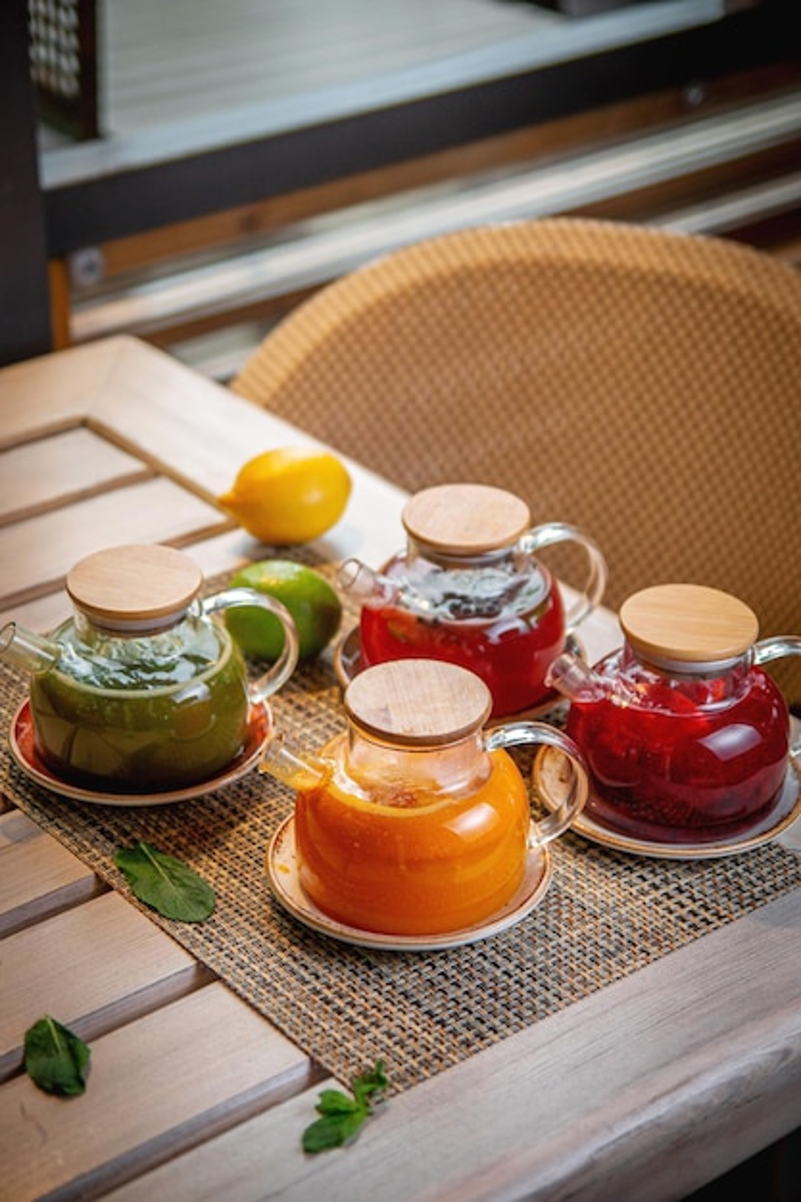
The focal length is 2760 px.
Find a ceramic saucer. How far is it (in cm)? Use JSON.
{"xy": [396, 941], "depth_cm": 143.8}
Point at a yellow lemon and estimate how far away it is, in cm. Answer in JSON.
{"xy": [289, 494], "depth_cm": 181.7}
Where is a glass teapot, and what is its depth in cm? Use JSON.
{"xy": [417, 803], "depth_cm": 142.8}
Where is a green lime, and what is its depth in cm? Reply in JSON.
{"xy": [296, 600], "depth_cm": 169.7}
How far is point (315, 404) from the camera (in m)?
2.247
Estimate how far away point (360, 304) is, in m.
2.248
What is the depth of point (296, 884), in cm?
148.8
